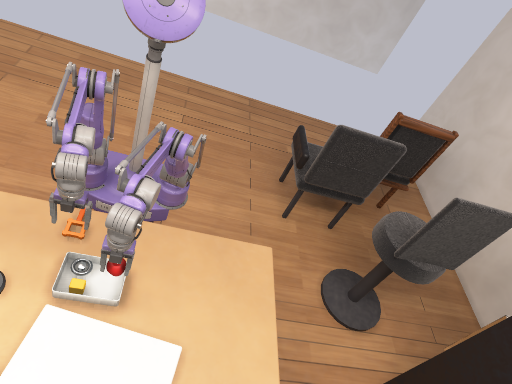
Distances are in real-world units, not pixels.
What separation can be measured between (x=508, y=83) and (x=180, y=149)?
3.516m

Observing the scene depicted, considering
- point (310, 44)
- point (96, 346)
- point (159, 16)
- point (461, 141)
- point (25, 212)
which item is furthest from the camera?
point (310, 44)

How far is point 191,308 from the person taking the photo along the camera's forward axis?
1.414 m

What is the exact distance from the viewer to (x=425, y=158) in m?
3.182

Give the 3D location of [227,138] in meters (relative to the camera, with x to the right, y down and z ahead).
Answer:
(-0.279, -0.524, 3.611)

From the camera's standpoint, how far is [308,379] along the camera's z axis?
2282 mm

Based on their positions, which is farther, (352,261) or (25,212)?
(352,261)

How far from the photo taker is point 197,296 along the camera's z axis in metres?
1.456

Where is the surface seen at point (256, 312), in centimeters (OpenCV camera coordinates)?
(0.2, 49.0, 150.1)

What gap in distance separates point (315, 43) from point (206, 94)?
2717 mm

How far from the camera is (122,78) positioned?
3.654 m

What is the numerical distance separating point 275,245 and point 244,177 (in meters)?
0.732

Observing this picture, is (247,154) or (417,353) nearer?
(417,353)

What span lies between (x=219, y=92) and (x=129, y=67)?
96.7cm

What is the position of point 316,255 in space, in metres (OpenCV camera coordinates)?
(0.492, 0.516, 2.997)

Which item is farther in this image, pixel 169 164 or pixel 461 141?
pixel 461 141

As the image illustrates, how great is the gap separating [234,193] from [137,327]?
1912 millimetres

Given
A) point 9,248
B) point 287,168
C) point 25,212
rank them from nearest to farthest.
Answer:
point 9,248 → point 25,212 → point 287,168

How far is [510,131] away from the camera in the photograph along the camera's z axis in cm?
328.7

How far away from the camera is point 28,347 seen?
44.39 inches

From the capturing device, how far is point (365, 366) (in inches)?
97.72

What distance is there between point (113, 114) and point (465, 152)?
138.32 inches

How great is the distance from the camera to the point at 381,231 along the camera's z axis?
2257 millimetres
